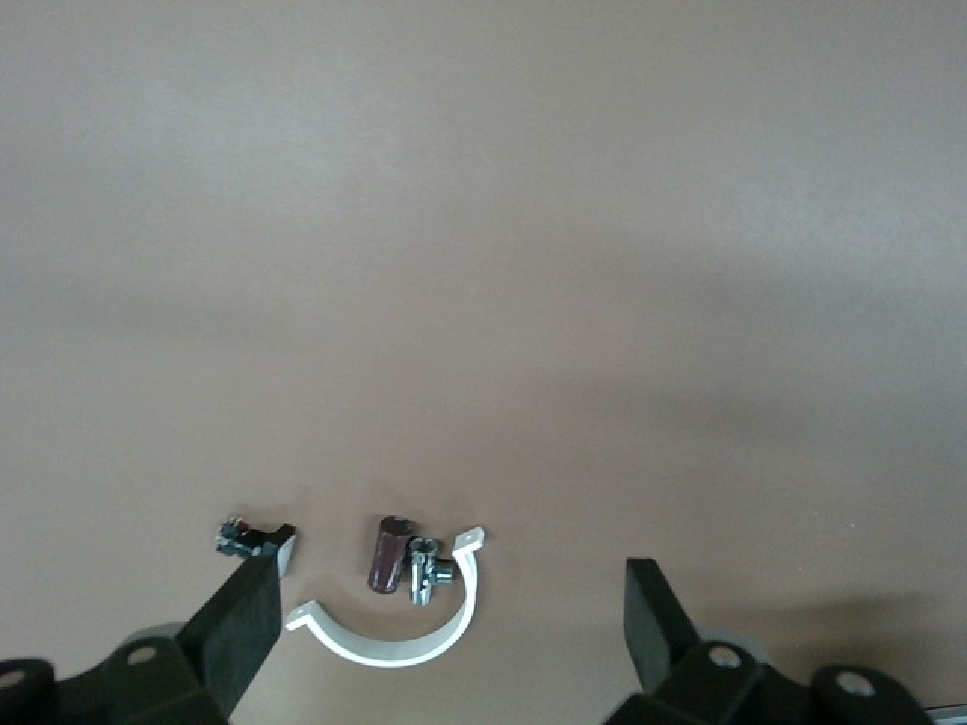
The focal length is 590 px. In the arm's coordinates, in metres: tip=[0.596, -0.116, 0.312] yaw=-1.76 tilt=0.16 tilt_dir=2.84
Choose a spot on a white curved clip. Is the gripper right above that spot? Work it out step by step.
White curved clip: pixel (373, 653)
Where the gripper would land: (482, 351)
Gap right in the image ≈ -0.105 m
Gap up in the image ≈ -0.284 m
Image right, in the arm's axes = (cos(yaw), sin(yaw)) = (cos(-1.76), sin(-1.76)) = (-0.188, -0.982)
Image up, in the arm's axes = (-sin(yaw), cos(yaw)) = (0.982, -0.188)
Move = gap right × image right + gap up × image up = -0.105 × (-0.188, -0.982) + (-0.284) × (0.982, -0.188) = (-0.259, 0.157) m
Target = tip + move = (0.596, -0.116) + (-0.259, 0.157) = (0.337, 0.041) m
Distance to move = √((-0.259)² + 0.157²) = 0.303 m
Lined up (within 0.02 m)? 0.303 ≥ 0.02, so no
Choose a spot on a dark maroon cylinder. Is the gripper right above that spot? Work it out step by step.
Dark maroon cylinder: pixel (395, 535)
Where the gripper would land: (482, 351)
Gap right in the image ≈ -0.076 m
Gap up in the image ≈ -0.154 m
Image right, in the arm's axes = (cos(yaw), sin(yaw)) = (cos(-1.76), sin(-1.76)) = (-0.188, -0.982)
Image up, in the arm's axes = (-sin(yaw), cos(yaw)) = (0.982, -0.188)
Move = gap right × image right + gap up × image up = -0.076 × (-0.188, -0.982) + (-0.154) × (0.982, -0.188) = (-0.137, 0.104) m
Target = tip + move = (0.596, -0.116) + (-0.137, 0.104) = (0.459, -0.012) m
Distance to move = √((-0.137)² + 0.104²) = 0.172 m
Lined up (within 0.02 m)? 0.172 ≥ 0.02, so no
